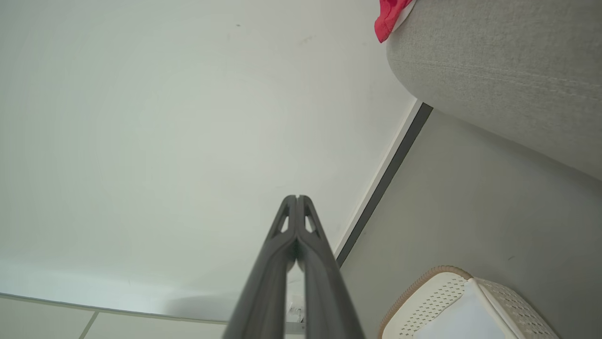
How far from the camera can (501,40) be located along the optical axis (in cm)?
18.0

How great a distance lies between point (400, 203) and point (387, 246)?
14.9 cm

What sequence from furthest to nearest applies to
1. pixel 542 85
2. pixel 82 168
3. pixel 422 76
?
pixel 82 168 → pixel 422 76 → pixel 542 85

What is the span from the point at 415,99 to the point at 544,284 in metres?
0.53

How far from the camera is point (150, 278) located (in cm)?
95.5

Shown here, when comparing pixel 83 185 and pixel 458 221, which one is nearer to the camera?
pixel 458 221

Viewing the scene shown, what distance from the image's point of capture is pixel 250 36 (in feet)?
1.83

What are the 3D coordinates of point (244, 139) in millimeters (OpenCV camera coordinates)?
(-167, -144, 689)

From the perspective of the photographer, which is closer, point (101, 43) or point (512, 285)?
point (512, 285)

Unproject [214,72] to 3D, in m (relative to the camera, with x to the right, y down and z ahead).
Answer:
(-0.221, -0.296, 0.590)

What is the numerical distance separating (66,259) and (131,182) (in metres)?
0.50

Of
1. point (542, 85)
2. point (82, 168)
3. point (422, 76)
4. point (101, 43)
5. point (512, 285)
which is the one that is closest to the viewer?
point (542, 85)

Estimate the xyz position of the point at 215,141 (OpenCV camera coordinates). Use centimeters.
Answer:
(-25.3, -13.5, 68.5)

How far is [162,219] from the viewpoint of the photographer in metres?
0.81

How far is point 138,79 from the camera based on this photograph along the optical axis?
1.900 feet

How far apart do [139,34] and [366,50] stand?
1.846ft

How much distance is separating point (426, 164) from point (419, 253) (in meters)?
0.26

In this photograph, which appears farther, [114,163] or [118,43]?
[114,163]

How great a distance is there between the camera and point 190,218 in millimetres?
819

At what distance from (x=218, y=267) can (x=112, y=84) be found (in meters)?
0.73

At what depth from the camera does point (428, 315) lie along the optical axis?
48.8 centimetres

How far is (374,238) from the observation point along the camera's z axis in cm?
84.6

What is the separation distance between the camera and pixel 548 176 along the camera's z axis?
0.39 meters
